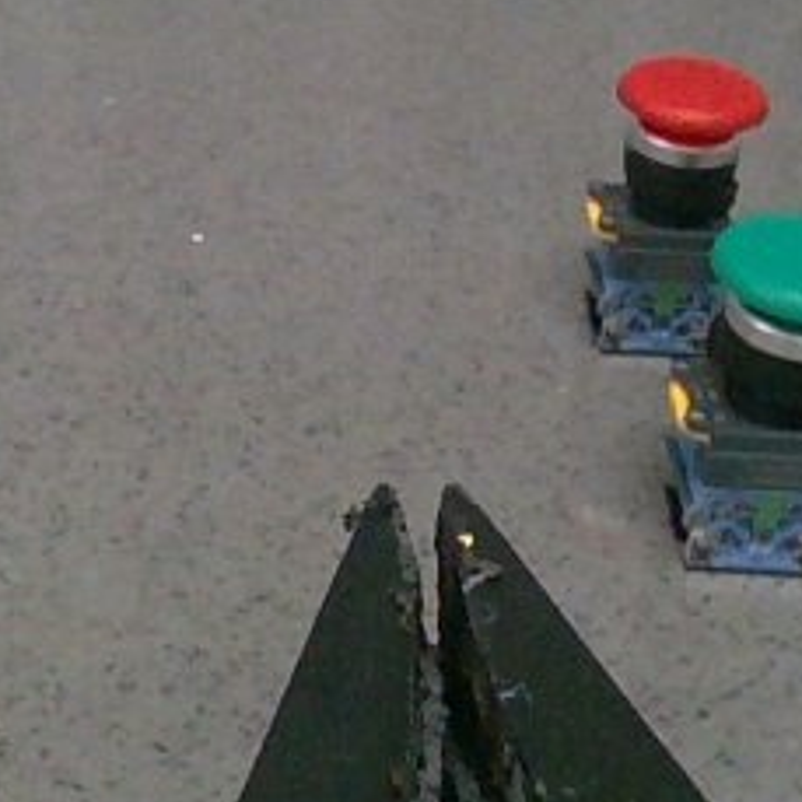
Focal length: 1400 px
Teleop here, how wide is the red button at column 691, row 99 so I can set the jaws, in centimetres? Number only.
3.6
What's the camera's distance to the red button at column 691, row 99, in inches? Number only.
13.8
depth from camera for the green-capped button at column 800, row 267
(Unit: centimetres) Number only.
27.1
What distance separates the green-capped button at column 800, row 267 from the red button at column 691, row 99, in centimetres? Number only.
8.9
